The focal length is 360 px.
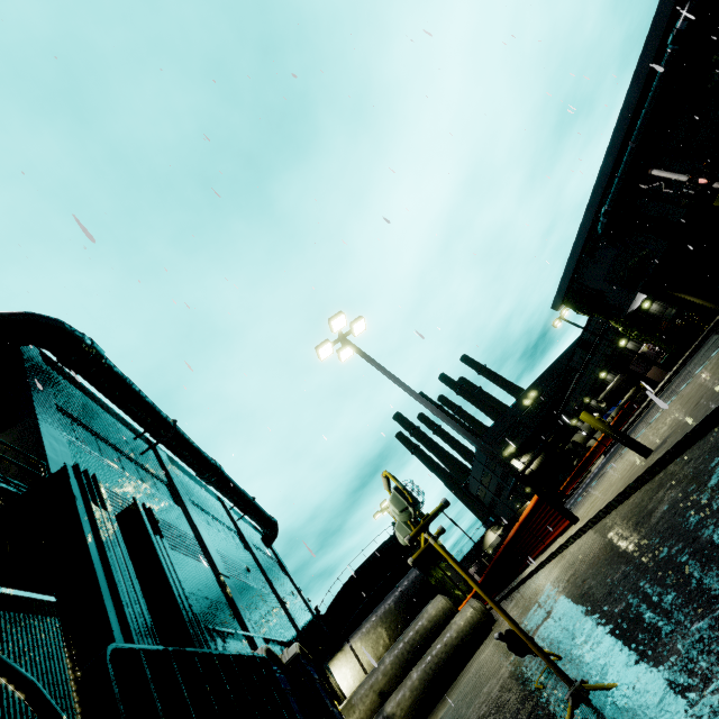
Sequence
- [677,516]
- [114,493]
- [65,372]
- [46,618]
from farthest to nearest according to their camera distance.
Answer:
[65,372]
[114,493]
[46,618]
[677,516]

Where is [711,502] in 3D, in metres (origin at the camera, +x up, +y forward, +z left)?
(-1.12, 2.81, -2.76)

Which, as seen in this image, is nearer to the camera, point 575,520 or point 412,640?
point 575,520

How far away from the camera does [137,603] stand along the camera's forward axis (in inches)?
48.9

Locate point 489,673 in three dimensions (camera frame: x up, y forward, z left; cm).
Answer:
(-540, 619, -223)

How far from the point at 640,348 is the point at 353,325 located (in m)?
41.1

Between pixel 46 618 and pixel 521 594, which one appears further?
pixel 521 594

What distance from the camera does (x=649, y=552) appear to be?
3.28 meters

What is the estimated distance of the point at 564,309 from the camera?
114 ft

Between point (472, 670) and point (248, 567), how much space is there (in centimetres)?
1249

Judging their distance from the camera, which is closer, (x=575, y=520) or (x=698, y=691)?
(x=698, y=691)

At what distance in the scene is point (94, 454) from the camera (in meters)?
11.3

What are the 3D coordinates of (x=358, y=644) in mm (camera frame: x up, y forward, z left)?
(-12539, 15828, 25)

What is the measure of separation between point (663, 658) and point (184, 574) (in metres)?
12.8

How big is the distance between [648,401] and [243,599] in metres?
31.4

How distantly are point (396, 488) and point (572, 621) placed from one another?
2.96m

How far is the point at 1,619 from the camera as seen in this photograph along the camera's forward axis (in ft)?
16.4

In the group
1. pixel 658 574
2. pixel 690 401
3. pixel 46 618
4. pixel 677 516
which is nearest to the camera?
pixel 658 574

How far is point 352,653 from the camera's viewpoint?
15.6 m

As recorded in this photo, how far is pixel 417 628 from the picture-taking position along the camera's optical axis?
1165 centimetres

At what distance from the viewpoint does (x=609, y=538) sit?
17.3 ft

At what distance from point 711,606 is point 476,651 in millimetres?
11686

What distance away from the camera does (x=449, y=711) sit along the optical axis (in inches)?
278
